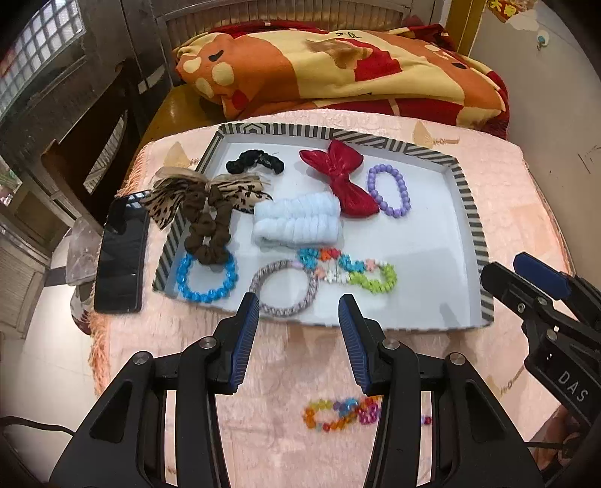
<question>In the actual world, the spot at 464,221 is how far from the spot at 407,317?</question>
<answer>14.6 cm</answer>
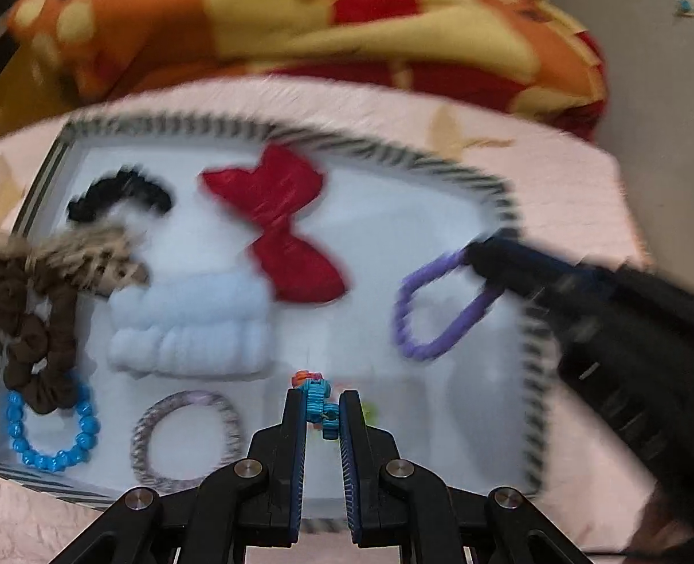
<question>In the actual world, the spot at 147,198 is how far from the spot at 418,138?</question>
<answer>21.2 cm</answer>
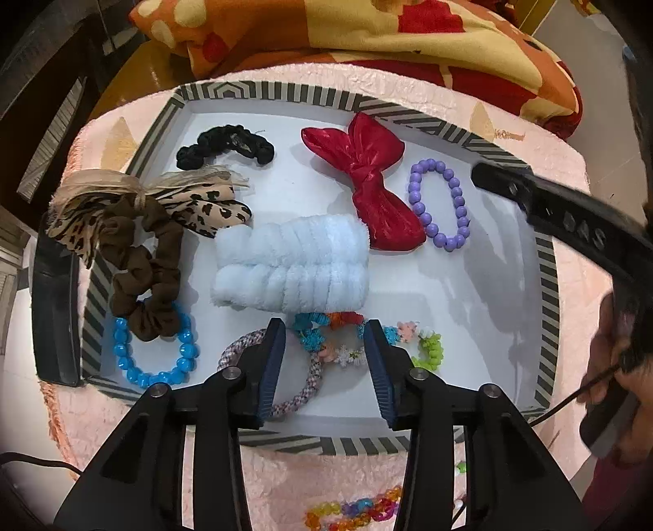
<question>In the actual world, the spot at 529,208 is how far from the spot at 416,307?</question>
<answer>9.5 cm</answer>
